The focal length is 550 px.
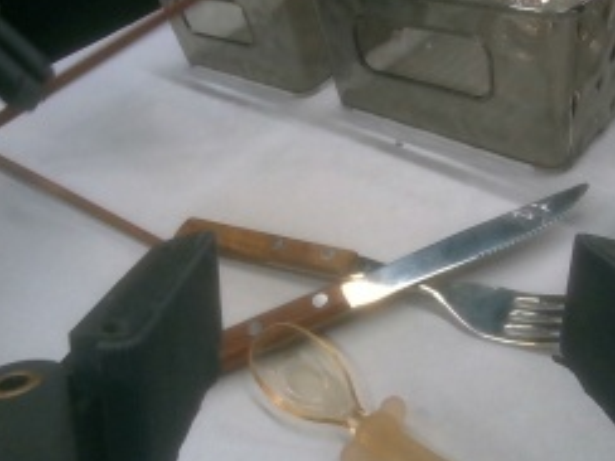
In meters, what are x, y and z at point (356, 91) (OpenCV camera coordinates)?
(0.029, -0.081, 0.317)

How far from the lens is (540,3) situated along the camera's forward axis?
14.32 inches

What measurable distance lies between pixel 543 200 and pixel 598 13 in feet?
0.246

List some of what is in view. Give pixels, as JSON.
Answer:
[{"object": "clear amber spoon", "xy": [313, 386]}]

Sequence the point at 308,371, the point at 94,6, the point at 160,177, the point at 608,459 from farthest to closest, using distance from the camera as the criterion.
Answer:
the point at 94,6 → the point at 160,177 → the point at 308,371 → the point at 608,459

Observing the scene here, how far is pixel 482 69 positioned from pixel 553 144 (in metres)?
0.051

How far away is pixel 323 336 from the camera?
0.704 feet

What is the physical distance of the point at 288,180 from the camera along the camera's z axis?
0.297 m

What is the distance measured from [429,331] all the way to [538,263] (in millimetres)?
53

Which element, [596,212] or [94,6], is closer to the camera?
[596,212]

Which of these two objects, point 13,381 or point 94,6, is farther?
point 94,6

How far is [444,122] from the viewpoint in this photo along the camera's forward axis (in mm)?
276

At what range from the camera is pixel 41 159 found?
397mm

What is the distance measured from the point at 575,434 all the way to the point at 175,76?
0.384 metres

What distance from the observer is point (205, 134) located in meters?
0.360

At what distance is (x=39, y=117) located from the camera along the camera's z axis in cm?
45.4

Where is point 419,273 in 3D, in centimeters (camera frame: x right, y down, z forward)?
(4.4, 1.7, 21.2)

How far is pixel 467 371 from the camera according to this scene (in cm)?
18.6
